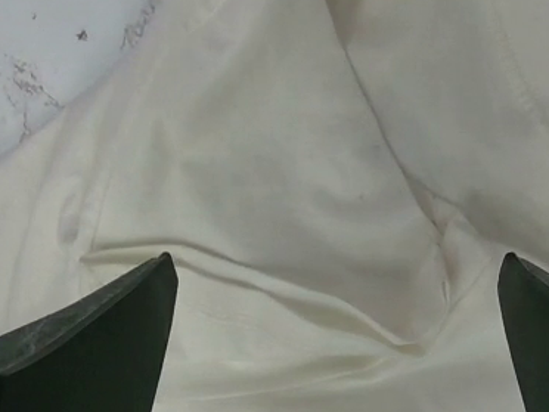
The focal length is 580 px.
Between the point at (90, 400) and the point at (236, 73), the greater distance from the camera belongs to the point at (236, 73).
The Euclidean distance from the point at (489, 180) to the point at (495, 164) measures 0.007 meters.
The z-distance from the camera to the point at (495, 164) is 0.228 meters.
